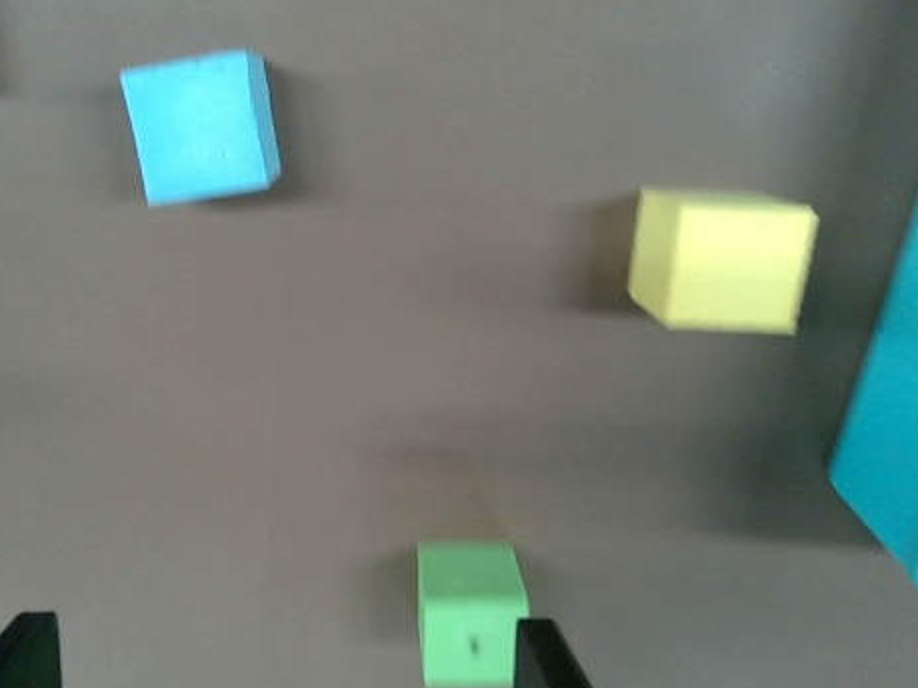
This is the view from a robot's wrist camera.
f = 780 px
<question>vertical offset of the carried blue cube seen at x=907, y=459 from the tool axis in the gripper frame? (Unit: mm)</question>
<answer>The up/down offset of the carried blue cube seen at x=907, y=459 from the tool axis, in the gripper frame, is 24 mm down.</answer>
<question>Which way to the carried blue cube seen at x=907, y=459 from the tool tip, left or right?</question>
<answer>For the carried blue cube seen at x=907, y=459, it's right.</answer>
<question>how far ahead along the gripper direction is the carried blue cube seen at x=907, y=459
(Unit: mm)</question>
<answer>Something like 238 mm.</answer>
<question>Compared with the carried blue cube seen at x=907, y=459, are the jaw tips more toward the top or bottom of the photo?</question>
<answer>The jaw tips are nearer the bottom of the photo than the carried blue cube seen at x=907, y=459.</answer>
